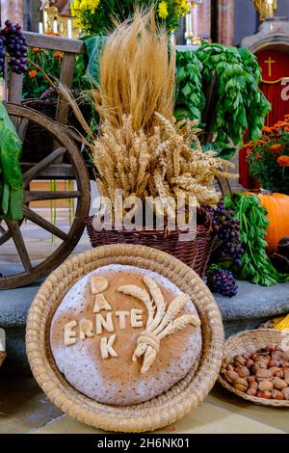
Can you measure the harvest bread loaf at (125, 335) to the purple grape bunch at (226, 233)? -> 67 centimeters
What distance is the wicker basket at (155, 406) from the camera at? -> 196 centimeters
Give the depth of the harvest bread loaf at (125, 335) relative to the camera. -> 199 centimeters
Checking: how far is the purple grape bunch at (226, 233) from my camera right now? -> 253 centimeters
Give the depth of the wheat sheaf at (157, 319) relative to the camera. -> 202 centimeters
The point at (182, 376) is how far from the camera? -> 201 centimeters
Tell me how far into the scene the point at (58, 276) sits, measured from the camera. -> 214 centimeters
What's the 3D distance the point at (58, 276) to the wicker basket at (155, 406)? -> 44 centimeters
